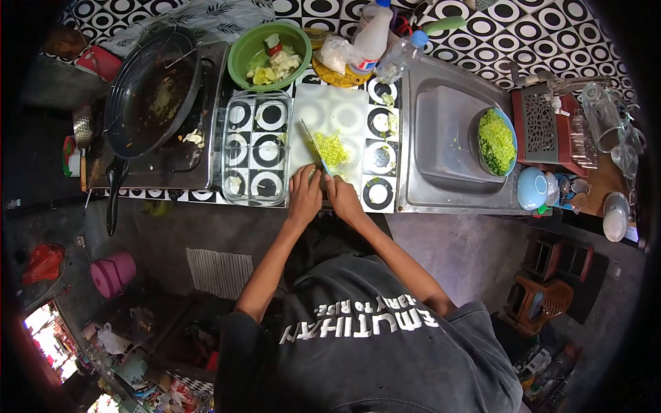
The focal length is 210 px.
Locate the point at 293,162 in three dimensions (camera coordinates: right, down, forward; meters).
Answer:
(-0.094, -0.098, 0.549)

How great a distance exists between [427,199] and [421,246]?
1.072 m

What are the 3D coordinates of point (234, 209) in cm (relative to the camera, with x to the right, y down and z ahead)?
(-63.5, 6.6, 131.7)

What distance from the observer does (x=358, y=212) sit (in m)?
0.459

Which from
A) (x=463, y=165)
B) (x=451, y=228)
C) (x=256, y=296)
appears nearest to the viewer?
(x=256, y=296)

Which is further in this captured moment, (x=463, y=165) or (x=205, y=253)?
(x=205, y=253)

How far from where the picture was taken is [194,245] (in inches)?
51.66

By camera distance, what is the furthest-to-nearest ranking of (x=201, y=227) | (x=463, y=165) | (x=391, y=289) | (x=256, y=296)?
(x=201, y=227) → (x=463, y=165) → (x=256, y=296) → (x=391, y=289)

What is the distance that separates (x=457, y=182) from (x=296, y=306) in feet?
2.218

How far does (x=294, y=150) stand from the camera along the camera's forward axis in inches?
21.37

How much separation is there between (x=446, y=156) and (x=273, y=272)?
54.9cm

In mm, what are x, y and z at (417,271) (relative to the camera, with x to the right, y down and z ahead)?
(175, 140, 376)

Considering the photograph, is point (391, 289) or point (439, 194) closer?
point (391, 289)

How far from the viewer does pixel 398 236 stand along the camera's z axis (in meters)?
1.446

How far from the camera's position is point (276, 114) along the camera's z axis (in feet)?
1.713

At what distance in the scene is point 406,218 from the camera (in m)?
1.435

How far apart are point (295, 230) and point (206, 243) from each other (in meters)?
1.176

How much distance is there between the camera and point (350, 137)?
1.778 ft

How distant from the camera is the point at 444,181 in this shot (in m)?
0.667

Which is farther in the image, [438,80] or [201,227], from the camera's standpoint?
[201,227]

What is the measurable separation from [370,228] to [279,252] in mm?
204

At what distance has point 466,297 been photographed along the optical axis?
1609 millimetres

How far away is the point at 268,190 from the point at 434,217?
133.5 centimetres
